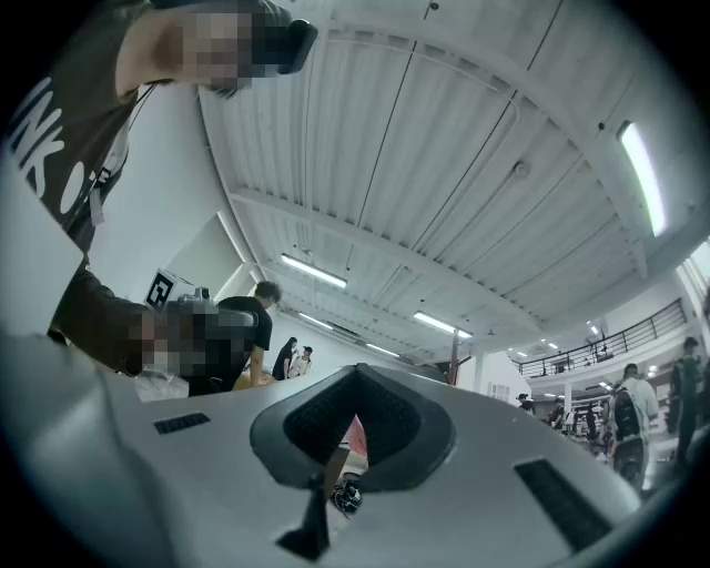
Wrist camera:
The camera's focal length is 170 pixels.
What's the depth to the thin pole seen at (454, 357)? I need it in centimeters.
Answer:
76.9 cm
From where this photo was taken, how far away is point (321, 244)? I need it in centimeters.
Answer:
255.2 cm
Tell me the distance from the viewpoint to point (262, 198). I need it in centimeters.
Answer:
199.4 cm
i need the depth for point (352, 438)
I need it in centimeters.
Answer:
196.4 cm
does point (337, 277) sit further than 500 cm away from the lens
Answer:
No
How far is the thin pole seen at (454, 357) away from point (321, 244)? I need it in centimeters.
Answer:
229.9 cm
